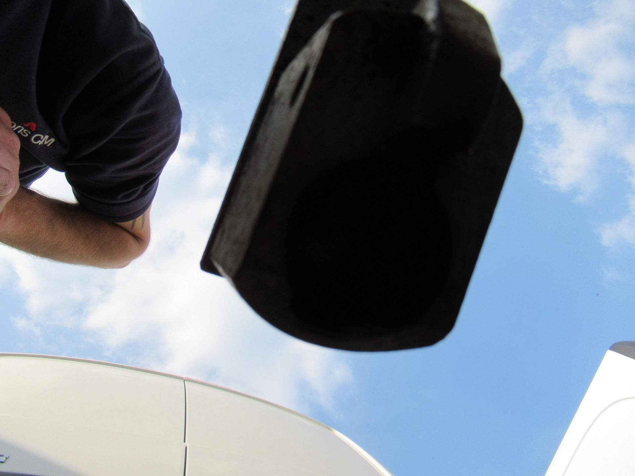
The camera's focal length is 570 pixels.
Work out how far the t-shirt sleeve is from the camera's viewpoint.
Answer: ~73.9 cm
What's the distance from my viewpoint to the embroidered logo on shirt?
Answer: ~65.5 cm
